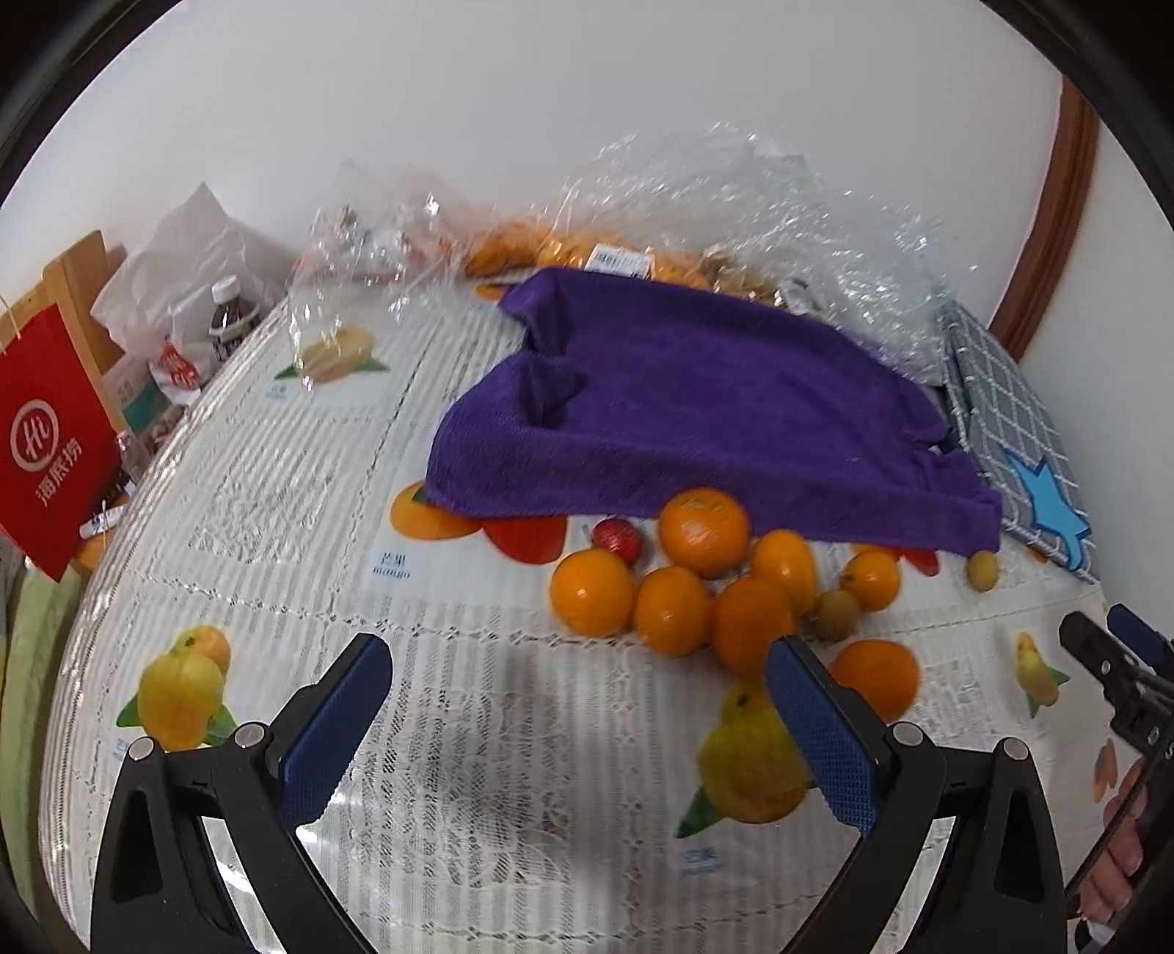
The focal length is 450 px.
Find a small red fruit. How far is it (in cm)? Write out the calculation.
Pixel: (618, 538)
Edge pixels: (596, 524), (643, 554)
Size in pixels = √((643 - 596)² + (554 - 524)²) = 56 px
Physical size ≈ 2.4 cm
Depth = focal length × physical size / size in pixels = 450 × 2.4 / 56 = 19.3 cm
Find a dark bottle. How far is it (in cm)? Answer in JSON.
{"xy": [231, 316], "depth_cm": 30.9}
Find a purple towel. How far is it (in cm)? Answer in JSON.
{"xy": [697, 412], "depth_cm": 27.5}
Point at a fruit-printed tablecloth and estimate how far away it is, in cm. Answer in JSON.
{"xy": [293, 558], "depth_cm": 18.0}
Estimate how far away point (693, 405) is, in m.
0.279
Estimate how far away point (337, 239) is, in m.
0.273
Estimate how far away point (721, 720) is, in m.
0.161
